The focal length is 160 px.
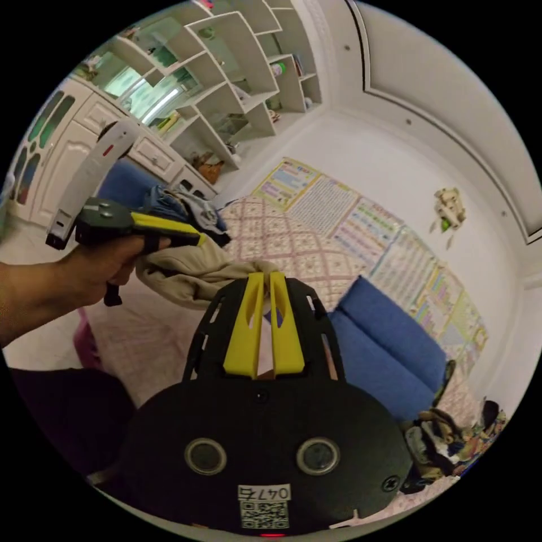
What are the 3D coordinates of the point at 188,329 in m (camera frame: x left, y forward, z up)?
(0.291, 0.480, -0.182)

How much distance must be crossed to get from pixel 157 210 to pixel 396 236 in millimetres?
1921

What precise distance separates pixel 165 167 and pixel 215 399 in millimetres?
1598

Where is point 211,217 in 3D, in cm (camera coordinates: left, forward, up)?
(36.4, 84.6, 33.7)

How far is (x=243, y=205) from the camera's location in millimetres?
1249

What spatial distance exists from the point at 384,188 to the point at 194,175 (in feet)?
6.530

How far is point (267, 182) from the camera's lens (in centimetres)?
171.5

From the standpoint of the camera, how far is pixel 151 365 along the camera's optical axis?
28.7 cm

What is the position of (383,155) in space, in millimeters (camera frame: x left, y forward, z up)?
(-1360, 1351, 1491)

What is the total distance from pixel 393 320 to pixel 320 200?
1.314m

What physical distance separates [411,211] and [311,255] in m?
1.379

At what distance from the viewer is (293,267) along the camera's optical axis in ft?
3.260

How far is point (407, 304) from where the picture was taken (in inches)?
46.88

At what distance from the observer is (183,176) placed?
117.1 cm

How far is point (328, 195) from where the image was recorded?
1.515 metres

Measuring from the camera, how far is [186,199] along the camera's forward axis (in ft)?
2.436

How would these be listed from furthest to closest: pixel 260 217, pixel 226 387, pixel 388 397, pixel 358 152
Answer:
1. pixel 358 152
2. pixel 260 217
3. pixel 388 397
4. pixel 226 387

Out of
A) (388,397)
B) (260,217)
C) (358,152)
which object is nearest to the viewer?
(388,397)

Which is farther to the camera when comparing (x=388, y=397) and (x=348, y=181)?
(x=348, y=181)

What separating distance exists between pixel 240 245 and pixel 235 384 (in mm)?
1085

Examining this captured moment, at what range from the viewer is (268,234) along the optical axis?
1111mm

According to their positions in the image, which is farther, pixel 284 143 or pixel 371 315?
pixel 284 143

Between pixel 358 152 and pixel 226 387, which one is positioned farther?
pixel 358 152
